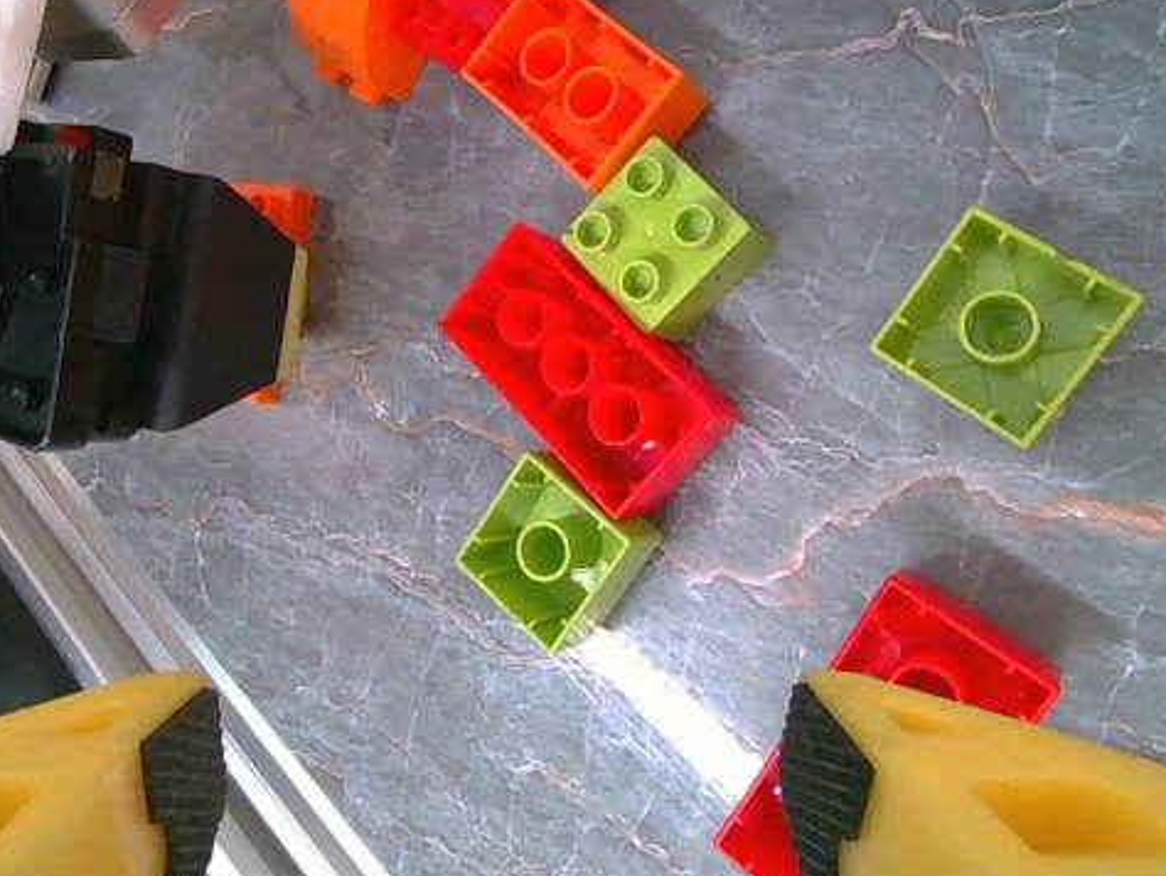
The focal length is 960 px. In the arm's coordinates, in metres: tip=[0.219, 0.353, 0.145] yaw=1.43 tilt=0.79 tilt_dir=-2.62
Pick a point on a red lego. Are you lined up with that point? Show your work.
Red lego: at (616, 399)
Going straight down, the gripper lands at: (823, 596)
Error right in the picture ~ -0.036 m
Error up in the picture ~ 0.042 m
Picture right, in the arm's axes = (cos(yaw), sin(yaw)) = (cos(1.43), sin(1.43)) = (0.140, 0.990)
Picture up, in the arm's axes = (-sin(yaw), cos(yaw)) = (-0.990, 0.140)
Move = error right * picture right + error up * picture up = -0.036 * (0.140, 0.990) + 0.042 * (-0.990, 0.140) = (-0.047, -0.030) m
New position = tip + move = (0.219, 0.353) + (-0.047, -0.030) = (0.172, 0.323) m
Length of the move = sqrt((-0.047)**2 + (-0.030)**2) = 0.056 m
Lined up (within 0.02 m)? 0.056 >= 0.02, so no
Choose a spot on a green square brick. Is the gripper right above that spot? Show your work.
Green square brick: at (1004, 326)
Going straight down, the gripper lands at: (823, 596)
Error right in the picture ~ 0.039 m
Error up in the picture ~ 0.051 m
Picture right, in the arm's axes = (cos(yaw), sin(yaw)) = (cos(1.43), sin(1.43)) = (0.140, 0.990)
Picture up, in the arm's axes = (-sin(yaw), cos(yaw)) = (-0.990, 0.140)
Move = error right * picture right + error up * picture up = 0.039 * (0.140, 0.990) + 0.051 * (-0.990, 0.140) = (-0.045, 0.046) m
New position = tip + move = (0.219, 0.353) + (-0.045, 0.046) = (0.174, 0.399) m
Length of the move = sqrt((-0.045)**2 + 0.046**2) = 0.064 m
Lined up (within 0.02 m)? 0.064 >= 0.02, so no
